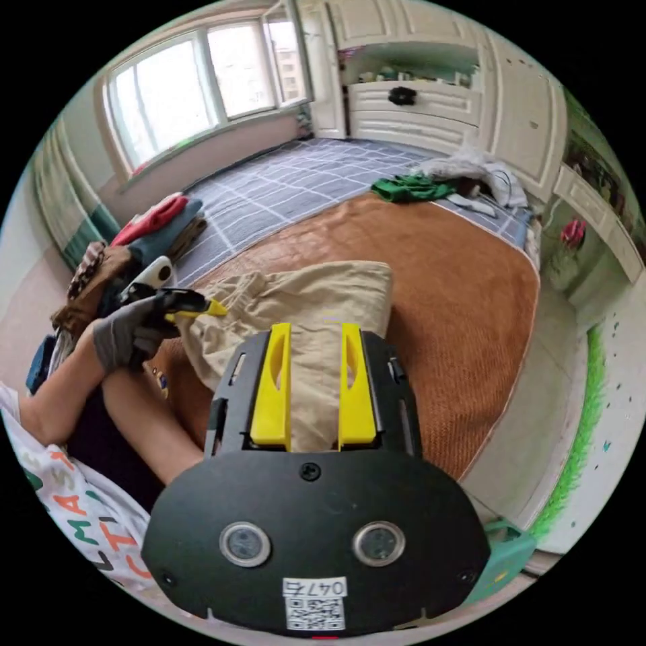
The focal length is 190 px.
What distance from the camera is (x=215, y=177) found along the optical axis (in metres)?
1.09

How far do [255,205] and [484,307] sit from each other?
80.8cm

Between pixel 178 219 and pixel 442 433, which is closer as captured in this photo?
pixel 442 433

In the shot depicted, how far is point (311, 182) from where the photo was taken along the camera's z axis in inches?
26.71

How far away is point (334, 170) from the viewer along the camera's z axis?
736mm

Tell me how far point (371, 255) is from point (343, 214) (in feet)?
0.69

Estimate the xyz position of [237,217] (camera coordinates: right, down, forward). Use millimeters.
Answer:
(-323, -416, 584)

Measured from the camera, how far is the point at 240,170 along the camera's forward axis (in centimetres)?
104.8

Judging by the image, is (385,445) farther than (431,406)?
No

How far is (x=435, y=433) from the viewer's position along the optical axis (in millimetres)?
206

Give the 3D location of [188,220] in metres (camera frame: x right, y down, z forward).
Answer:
(-0.479, -0.381, 0.491)

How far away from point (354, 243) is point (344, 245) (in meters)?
0.03

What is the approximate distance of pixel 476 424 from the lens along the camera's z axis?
20.0 centimetres

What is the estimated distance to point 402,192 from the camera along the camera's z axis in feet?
1.59

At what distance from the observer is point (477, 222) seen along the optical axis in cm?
44.1

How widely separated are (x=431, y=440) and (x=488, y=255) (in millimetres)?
472

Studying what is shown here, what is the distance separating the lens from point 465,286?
322 mm

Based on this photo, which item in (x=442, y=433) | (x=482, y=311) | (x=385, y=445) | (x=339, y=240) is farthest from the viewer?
(x=339, y=240)

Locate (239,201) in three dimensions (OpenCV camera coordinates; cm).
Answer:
(-38.3, -56.9, 67.8)

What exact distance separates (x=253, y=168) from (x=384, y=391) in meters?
1.60

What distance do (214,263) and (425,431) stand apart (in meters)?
0.58

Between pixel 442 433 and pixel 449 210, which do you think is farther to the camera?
pixel 449 210

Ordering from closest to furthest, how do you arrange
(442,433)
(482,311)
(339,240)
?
(442,433) → (482,311) → (339,240)
